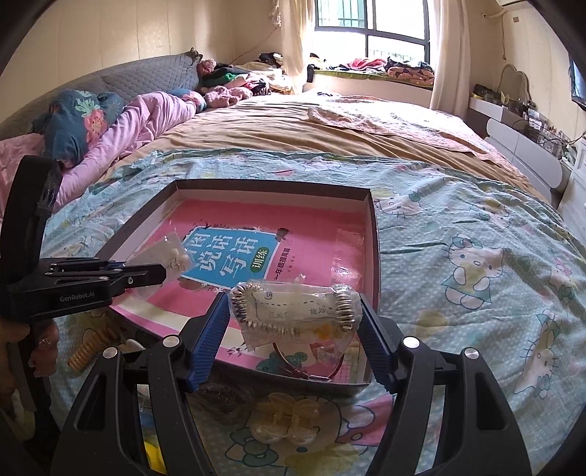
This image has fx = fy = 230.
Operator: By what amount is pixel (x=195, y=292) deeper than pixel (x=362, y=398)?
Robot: approx. 79 mm
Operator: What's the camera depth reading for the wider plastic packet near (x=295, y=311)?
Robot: approx. 99 mm
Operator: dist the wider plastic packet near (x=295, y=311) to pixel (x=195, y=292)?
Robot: approx. 145 mm
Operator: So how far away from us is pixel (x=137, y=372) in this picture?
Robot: approx. 55 mm
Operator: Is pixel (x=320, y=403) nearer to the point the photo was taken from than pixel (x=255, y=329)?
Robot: no
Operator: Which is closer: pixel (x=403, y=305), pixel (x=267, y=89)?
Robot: pixel (x=403, y=305)
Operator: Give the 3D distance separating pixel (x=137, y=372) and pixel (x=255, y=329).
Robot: approx. 62 mm
